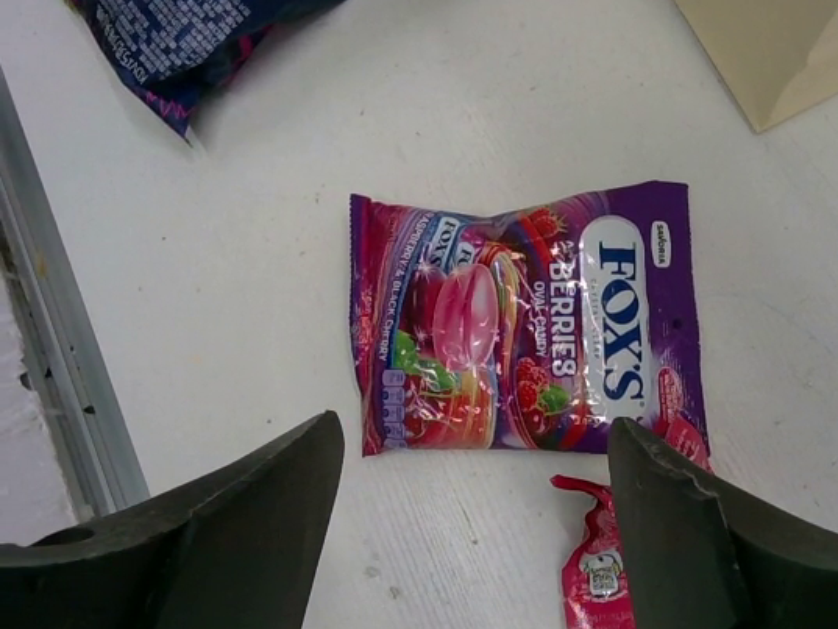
The left/right displacement of the big blue bag @ (x=175, y=38) relative to the tool tip is 17 cm to the left.
From where the picture was taken, the big blue bag @ (x=175, y=38) is about 32 cm away.
The lateral offset of the small pink packet @ (x=595, y=579) from the gripper fingertips is 5 cm to the right.
